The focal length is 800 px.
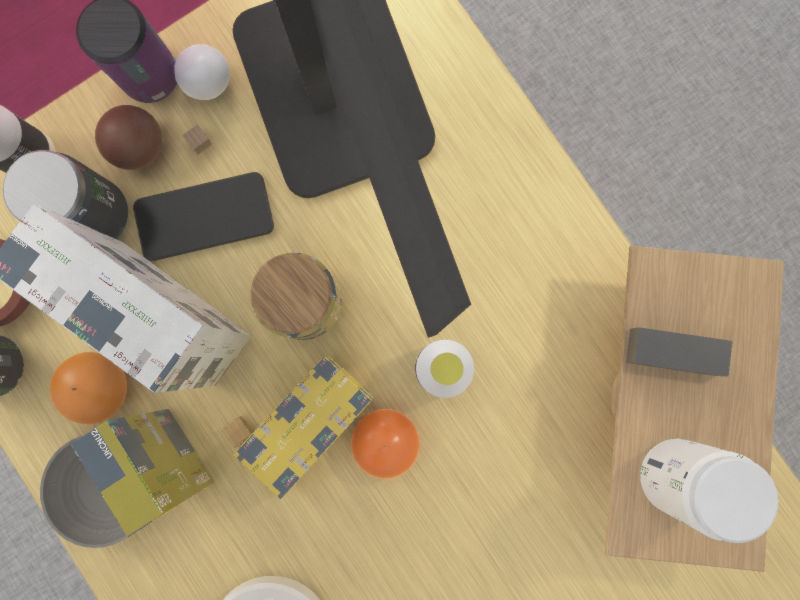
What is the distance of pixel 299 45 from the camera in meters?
0.677

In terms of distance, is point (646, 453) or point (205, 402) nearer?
point (646, 453)

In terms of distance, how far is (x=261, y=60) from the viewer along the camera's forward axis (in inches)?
34.01

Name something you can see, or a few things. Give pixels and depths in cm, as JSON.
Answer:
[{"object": "block", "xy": [679, 351], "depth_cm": 70.7}, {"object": "cube", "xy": [197, 139], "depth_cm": 84.7}]

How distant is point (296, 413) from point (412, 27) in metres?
0.437

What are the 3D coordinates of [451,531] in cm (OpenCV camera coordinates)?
(5.4, 24.1, 83.3)

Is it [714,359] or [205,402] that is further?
[205,402]

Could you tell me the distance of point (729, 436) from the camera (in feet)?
2.387

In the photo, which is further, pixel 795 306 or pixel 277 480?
pixel 795 306

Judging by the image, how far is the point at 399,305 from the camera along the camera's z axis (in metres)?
0.852

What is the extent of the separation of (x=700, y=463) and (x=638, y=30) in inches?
51.44

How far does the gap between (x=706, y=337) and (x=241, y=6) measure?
0.596 metres

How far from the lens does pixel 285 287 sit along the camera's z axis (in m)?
0.751

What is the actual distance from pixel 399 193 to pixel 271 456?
40.9 centimetres

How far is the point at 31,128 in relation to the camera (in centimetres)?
81.8

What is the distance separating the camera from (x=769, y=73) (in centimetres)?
167.6

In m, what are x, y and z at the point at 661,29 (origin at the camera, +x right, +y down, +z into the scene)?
(0.551, -0.570, 1.685)

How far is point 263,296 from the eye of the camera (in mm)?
750
